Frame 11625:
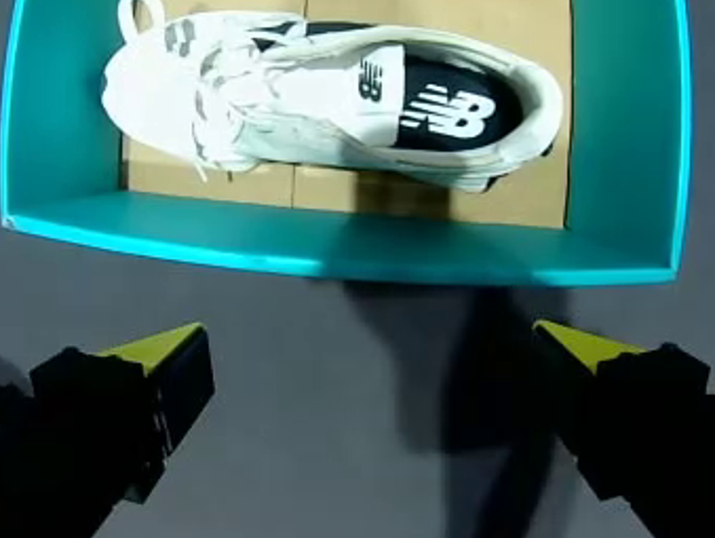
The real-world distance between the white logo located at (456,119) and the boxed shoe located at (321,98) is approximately 9.2 cm.
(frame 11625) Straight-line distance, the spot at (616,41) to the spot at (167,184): 34.1 cm.
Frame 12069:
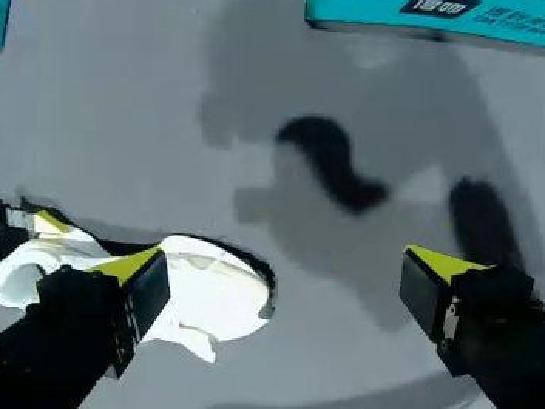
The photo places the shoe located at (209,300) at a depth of 27.4 cm.
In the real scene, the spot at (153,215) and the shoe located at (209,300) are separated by 10.9 cm, point to point.
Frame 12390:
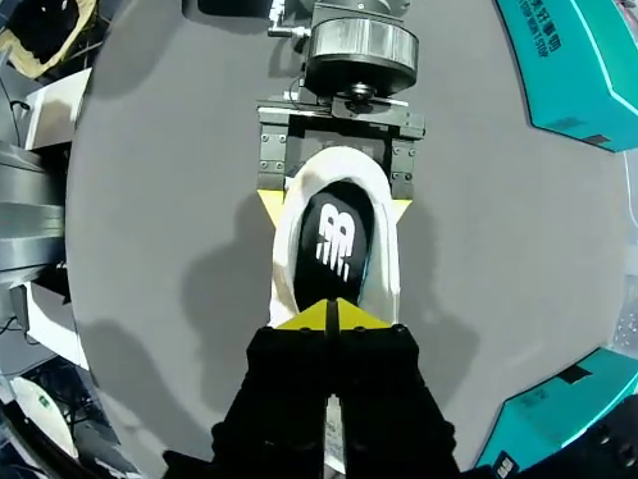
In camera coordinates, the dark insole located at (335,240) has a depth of 21.5 cm.
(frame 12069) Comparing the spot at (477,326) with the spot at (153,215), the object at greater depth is the spot at (153,215).
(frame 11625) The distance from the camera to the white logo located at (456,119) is 25.8 cm.
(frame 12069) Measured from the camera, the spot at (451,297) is 8.0 cm away.
